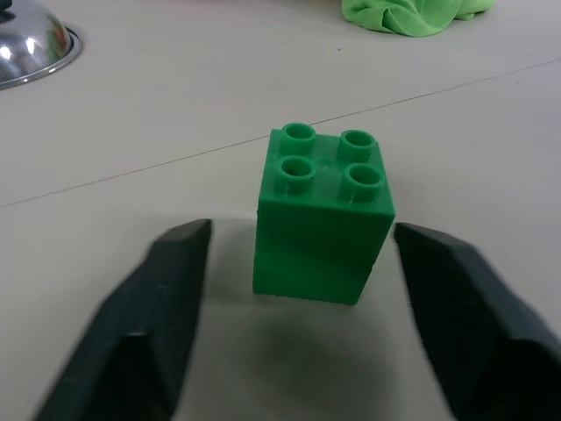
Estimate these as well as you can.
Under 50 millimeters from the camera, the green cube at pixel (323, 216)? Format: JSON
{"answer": false}
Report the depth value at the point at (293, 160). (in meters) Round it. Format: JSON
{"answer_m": 0.09}
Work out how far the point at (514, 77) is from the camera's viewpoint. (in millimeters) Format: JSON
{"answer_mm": 241}
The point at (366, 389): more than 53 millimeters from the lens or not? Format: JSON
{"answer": true}
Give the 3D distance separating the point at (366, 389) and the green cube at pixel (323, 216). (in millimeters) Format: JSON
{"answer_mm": 45}
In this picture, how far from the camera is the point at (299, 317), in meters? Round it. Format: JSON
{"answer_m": 0.10}
